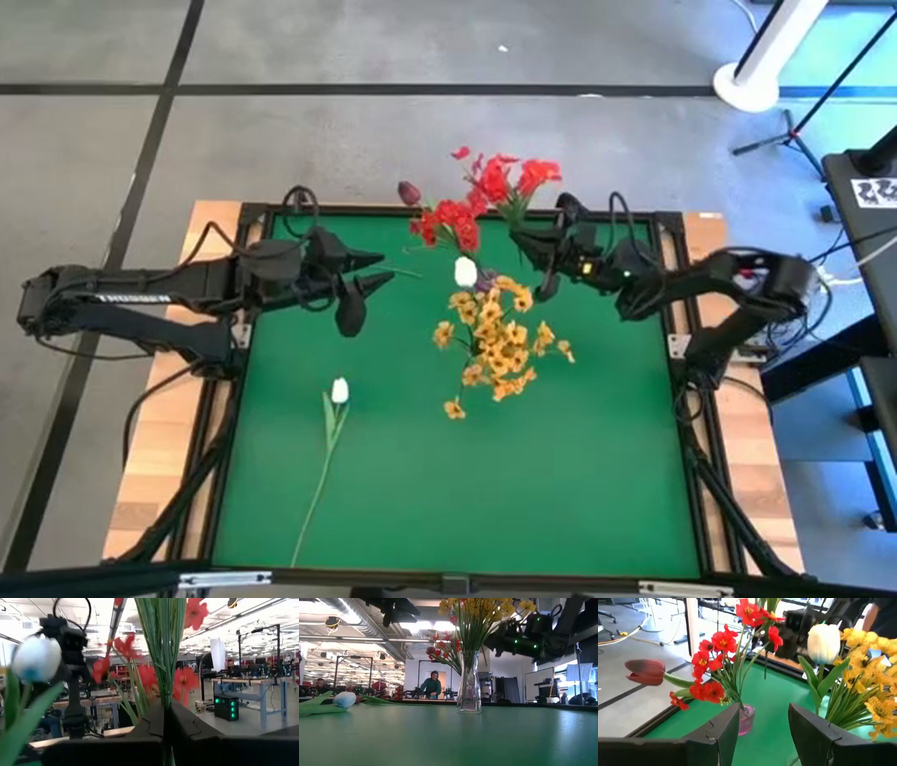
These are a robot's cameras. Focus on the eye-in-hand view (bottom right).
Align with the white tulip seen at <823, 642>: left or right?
right

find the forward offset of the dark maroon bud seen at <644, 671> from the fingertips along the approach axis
approx. 99 mm

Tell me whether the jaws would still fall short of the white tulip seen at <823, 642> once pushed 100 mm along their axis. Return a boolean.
false

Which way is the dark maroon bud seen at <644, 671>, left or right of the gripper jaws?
left

